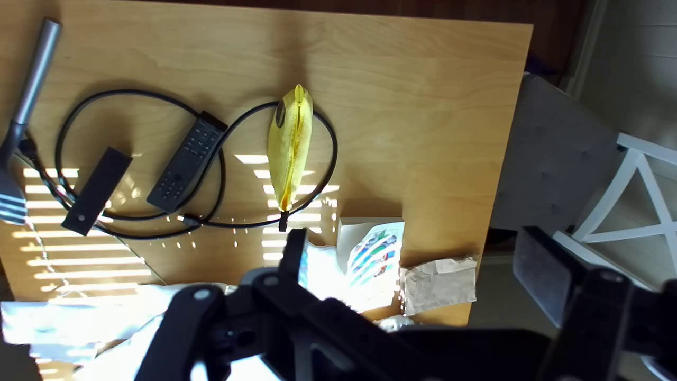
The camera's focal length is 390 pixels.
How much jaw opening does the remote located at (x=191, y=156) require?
44 mm
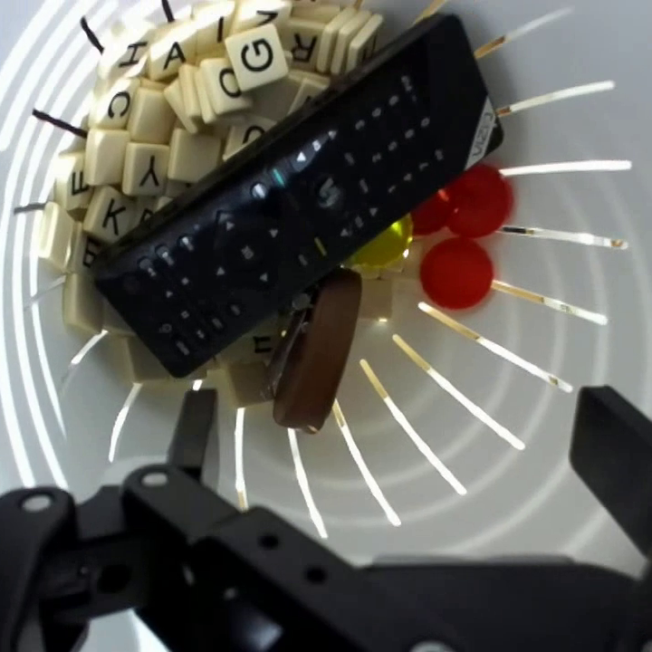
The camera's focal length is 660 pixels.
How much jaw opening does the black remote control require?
55 mm
